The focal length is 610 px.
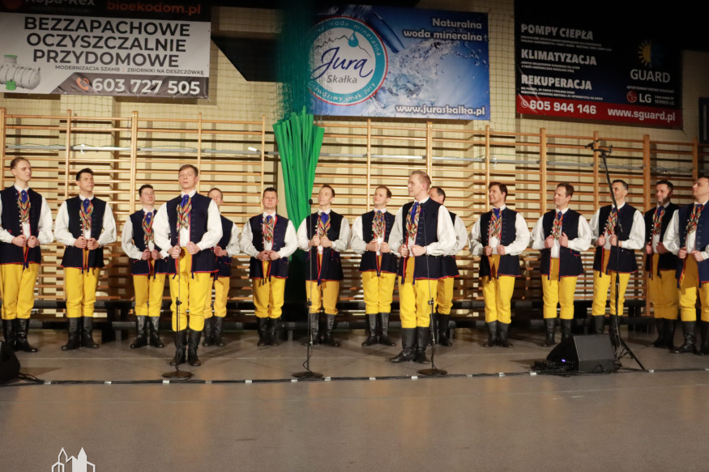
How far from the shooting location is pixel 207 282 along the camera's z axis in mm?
4789

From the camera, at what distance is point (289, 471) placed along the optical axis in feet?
7.98

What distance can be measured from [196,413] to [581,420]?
2.09 metres

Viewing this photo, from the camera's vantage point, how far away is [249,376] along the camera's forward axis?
4467 millimetres

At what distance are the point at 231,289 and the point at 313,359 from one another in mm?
2871

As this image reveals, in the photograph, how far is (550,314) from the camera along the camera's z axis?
6189mm

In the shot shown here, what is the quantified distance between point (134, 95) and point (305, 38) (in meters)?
2.39

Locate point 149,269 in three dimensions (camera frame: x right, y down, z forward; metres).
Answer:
(-2.01, 0.33, 6.00)

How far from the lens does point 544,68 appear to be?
8.24 metres

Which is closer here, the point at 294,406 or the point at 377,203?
the point at 294,406

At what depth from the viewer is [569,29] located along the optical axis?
8.28 metres

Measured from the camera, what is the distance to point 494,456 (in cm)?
265

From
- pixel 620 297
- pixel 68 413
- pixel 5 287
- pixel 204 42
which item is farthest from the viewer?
pixel 204 42

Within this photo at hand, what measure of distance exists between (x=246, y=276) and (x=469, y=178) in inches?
128

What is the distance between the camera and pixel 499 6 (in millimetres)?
8293

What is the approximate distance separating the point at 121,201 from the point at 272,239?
2657 millimetres

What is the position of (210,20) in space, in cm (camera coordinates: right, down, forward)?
(-183, -274, 777)

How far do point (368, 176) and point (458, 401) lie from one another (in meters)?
4.34

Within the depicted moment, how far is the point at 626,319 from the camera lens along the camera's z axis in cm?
677

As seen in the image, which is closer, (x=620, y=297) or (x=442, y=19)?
(x=620, y=297)

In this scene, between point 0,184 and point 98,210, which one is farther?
point 0,184

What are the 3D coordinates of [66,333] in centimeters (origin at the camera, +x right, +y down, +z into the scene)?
(-330, 112, 698)

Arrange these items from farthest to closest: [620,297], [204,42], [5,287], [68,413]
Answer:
[204,42] → [620,297] → [5,287] → [68,413]
